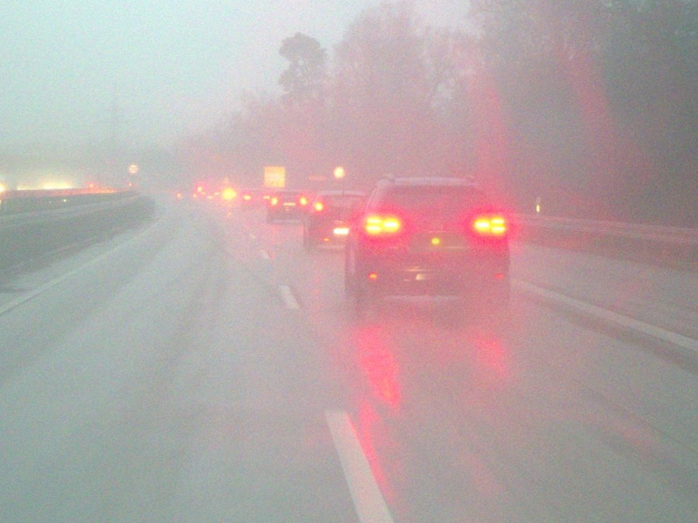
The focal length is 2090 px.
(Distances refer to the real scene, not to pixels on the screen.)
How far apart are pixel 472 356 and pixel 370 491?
13.0 m

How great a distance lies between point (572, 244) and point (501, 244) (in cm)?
80

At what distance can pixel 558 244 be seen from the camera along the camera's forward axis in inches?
924

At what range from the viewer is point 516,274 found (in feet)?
76.8

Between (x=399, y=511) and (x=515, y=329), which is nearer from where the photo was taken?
(x=399, y=511)

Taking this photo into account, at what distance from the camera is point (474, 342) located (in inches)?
923

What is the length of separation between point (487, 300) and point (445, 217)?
3.40 ft

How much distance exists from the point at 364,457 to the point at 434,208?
470 inches

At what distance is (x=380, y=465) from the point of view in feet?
37.9

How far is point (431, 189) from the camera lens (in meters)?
23.5

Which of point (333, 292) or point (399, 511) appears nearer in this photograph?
point (399, 511)

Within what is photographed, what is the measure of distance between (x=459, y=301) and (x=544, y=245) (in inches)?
44.9

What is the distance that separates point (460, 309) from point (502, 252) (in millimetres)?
786

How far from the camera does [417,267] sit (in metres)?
23.4

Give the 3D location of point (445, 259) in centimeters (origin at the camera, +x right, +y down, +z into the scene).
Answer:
(108, -3, 2340)

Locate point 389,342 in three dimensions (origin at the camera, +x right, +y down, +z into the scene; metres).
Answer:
(0.46, 0.90, 23.46)

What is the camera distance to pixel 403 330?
2346 cm

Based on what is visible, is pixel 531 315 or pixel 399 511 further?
pixel 531 315

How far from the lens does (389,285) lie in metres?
23.5

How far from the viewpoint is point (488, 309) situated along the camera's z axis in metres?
23.5

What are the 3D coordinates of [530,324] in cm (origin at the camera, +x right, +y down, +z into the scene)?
(203, 70, 2338)
